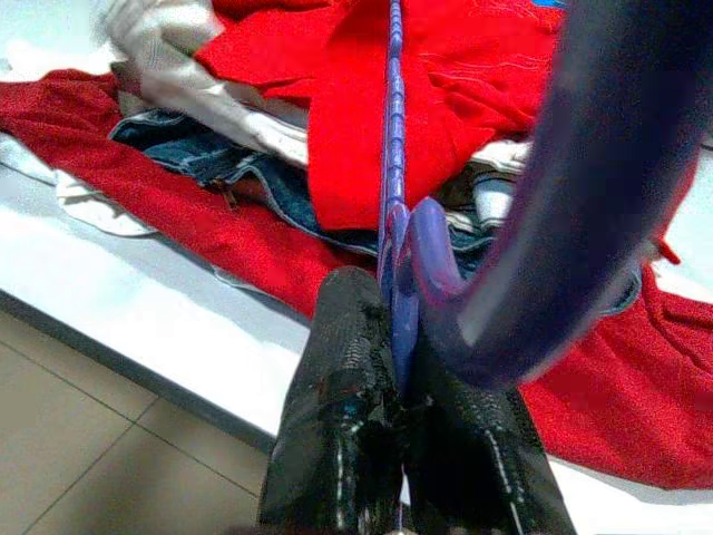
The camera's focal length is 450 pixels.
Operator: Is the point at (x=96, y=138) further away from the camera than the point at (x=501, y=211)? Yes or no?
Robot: yes
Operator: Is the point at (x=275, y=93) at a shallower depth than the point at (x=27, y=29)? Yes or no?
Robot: yes
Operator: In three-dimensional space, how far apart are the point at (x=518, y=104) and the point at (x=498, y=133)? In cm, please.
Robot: Somewhere around 2.1 cm.
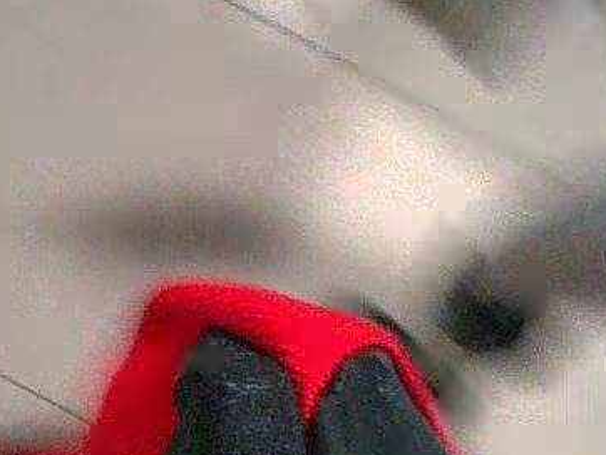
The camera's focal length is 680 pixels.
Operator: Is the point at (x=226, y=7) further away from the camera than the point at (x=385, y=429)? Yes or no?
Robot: yes
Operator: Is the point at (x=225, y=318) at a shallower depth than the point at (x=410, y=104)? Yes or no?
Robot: yes
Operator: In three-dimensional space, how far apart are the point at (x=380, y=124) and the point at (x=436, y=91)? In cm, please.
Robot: Somewhere around 9.5 cm.
